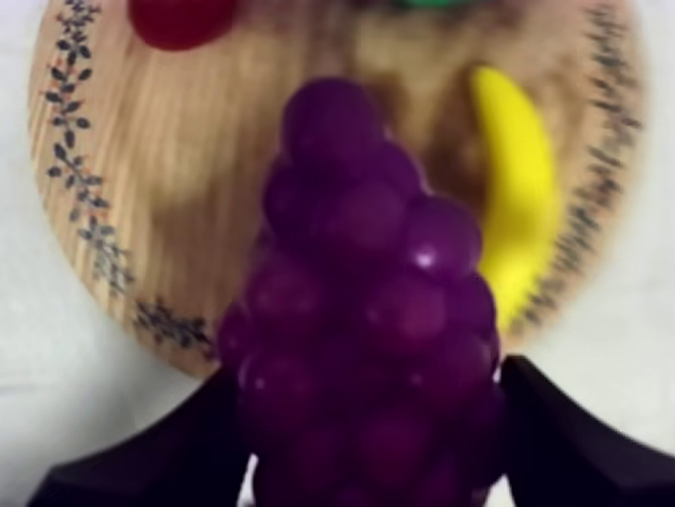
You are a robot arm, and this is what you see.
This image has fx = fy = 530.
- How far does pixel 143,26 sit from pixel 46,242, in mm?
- Roughly 119 millimetres.
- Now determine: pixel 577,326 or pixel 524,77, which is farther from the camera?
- Pixel 577,326.
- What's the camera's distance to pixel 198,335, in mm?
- Roughly 243 millimetres.
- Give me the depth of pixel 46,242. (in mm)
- Roughly 235 millimetres.
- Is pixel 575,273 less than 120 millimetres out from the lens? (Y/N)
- N.
